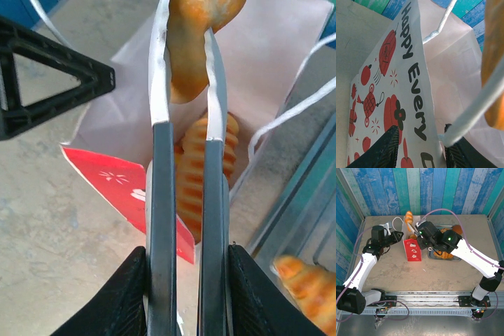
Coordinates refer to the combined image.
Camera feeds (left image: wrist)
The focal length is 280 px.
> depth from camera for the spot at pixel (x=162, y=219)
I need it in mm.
Somewhere near 82 mm.
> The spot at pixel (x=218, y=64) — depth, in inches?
About 4.7 in from the camera.
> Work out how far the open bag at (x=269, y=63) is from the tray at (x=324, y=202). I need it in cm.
roughly 25.0 cm
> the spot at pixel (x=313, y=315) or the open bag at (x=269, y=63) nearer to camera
The open bag at (x=269, y=63), I think.
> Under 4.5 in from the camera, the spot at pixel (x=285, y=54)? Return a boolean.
false
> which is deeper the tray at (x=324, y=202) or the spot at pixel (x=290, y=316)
I'd go with the tray at (x=324, y=202).
